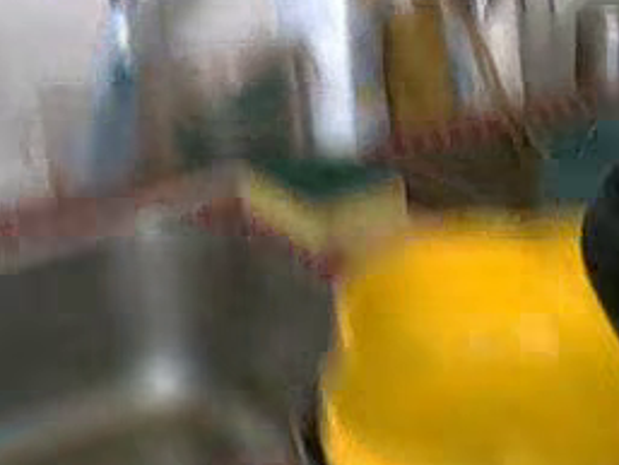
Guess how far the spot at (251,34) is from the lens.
773 millimetres
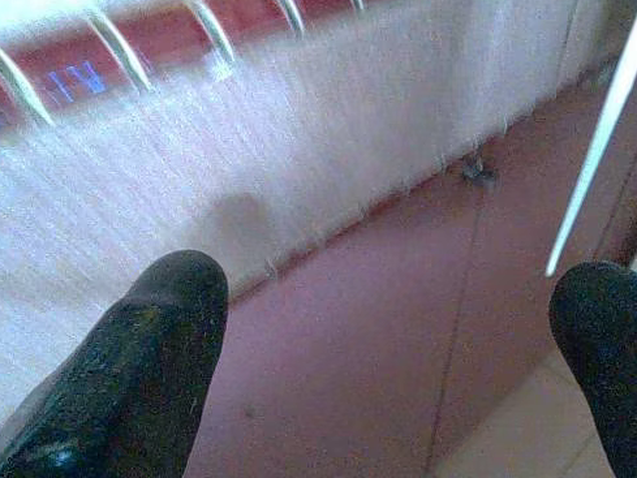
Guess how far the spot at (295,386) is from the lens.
329 millimetres
